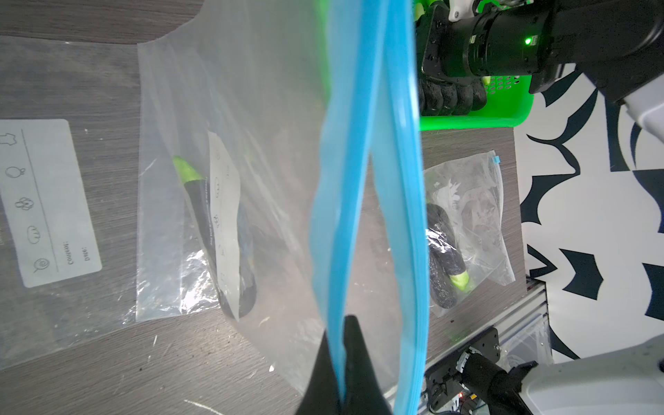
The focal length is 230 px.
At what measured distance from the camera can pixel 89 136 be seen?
8.70 inches

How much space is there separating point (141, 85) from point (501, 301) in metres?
0.702

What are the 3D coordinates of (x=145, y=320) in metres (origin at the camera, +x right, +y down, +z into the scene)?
(-0.204, 0.120, 0.245)

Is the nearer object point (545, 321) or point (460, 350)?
point (460, 350)

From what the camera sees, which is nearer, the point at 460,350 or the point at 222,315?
the point at 222,315

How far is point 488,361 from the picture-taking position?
421 millimetres

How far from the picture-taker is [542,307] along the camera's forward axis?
58.1 cm

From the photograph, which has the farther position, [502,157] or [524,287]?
[524,287]

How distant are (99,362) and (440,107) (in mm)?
505

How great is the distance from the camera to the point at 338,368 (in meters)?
0.068

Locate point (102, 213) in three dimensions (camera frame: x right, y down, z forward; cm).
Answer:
(-23.1, 1.3, 22.7)

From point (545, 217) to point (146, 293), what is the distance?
2.527 ft

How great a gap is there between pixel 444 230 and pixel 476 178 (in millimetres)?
157

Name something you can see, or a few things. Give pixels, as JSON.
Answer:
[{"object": "white label", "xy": [47, 201]}, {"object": "dark eggplant", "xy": [196, 208]}]

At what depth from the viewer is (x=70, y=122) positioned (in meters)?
0.215

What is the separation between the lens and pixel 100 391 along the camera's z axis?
230 millimetres

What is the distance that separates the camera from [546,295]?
58.6cm

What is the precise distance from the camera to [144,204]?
241mm
